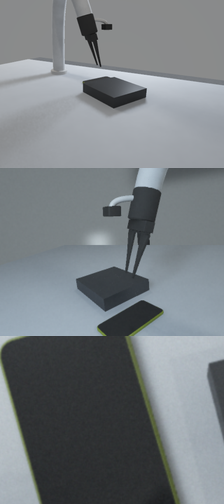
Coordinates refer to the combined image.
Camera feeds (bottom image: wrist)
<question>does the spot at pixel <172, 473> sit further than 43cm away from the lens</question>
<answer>no</answer>
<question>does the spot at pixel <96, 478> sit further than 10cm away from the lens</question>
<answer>yes</answer>
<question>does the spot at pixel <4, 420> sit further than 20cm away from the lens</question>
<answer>yes</answer>
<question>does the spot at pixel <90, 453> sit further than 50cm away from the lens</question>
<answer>no</answer>
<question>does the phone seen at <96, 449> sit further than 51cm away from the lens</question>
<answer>no</answer>
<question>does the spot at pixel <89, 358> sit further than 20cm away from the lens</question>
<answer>yes</answer>
